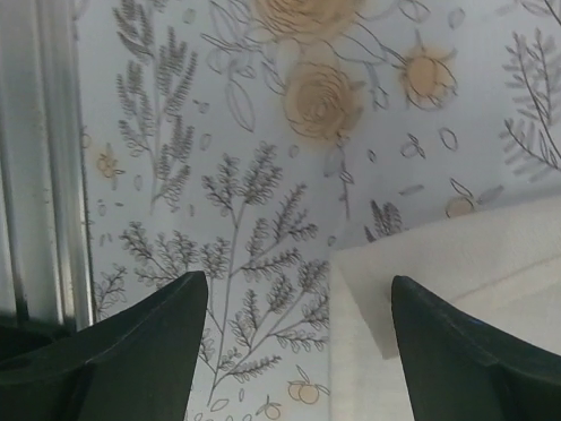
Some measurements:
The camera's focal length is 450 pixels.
> Please tell me the depth of the spot at pixel 328,87 as seen from the camera.
164 mm
> How far from the camera would you say the spot at pixel 465,242 is?
154 mm
> Which is at a greater distance from the camera, the spot at pixel 149,344 or the spot at pixel 189,97?
the spot at pixel 189,97
> Quick one: depth of the spot at pixel 106,410?
78 mm
> Please report the distance between the lens and the spot at pixel 239,250.
185 mm
> Tell me how far into the scene the spot at pixel 456,231 sits, measured from the camera.
155 mm
